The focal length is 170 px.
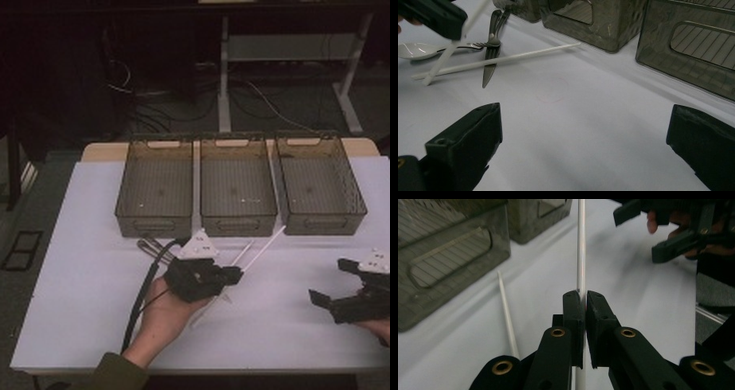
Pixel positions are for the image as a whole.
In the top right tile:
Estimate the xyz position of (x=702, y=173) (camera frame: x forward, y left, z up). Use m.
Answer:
(0.072, -0.057, -0.032)

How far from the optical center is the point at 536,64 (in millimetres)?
235

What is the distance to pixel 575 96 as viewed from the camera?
0.627 feet

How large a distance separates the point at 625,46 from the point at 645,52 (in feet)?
0.145

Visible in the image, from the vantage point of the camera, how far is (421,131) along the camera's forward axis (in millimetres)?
189

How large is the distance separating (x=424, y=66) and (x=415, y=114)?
0.339 ft

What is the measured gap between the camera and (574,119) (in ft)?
0.562

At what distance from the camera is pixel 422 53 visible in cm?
27.6

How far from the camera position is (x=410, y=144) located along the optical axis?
180mm

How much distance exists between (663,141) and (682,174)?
27 millimetres

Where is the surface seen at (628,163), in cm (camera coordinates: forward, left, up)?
(13.8, -5.1, -5.4)

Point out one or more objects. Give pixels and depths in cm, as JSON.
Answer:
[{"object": "white spoon", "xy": [414, 49], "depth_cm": 27.7}]

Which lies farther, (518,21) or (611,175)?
(518,21)

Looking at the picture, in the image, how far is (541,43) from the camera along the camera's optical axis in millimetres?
267

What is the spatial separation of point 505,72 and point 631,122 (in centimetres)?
16.9

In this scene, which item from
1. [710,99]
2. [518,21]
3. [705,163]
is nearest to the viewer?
[705,163]

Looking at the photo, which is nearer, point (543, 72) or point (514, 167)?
point (514, 167)

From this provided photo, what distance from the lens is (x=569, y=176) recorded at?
13.8 cm
